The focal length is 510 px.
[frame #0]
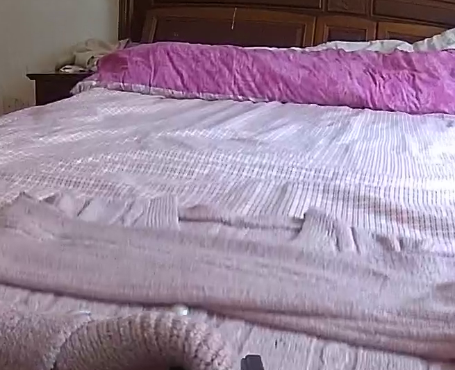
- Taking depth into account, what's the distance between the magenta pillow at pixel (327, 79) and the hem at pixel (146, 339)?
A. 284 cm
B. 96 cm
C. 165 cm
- C.
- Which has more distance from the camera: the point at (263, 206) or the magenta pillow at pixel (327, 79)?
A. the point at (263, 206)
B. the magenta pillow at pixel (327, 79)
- B.
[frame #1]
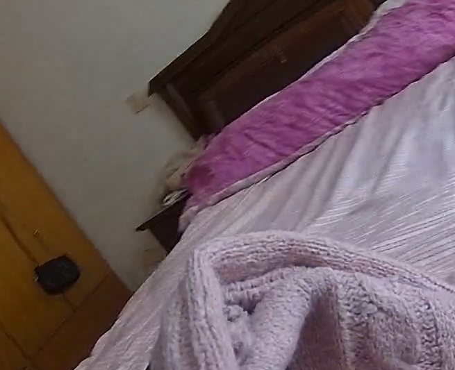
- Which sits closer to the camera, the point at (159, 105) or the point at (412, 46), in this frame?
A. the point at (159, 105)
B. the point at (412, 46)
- B.
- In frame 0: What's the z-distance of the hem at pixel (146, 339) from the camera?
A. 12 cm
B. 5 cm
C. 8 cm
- A.
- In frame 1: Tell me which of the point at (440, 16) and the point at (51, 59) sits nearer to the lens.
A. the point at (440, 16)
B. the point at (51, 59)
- A.
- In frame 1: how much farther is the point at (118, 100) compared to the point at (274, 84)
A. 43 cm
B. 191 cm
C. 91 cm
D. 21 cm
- A.
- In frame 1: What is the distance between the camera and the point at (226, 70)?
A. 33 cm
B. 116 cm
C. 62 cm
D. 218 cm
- D.
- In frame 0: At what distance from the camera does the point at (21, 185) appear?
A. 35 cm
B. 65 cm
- B.
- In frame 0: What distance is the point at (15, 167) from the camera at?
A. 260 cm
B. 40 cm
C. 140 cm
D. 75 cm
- D.
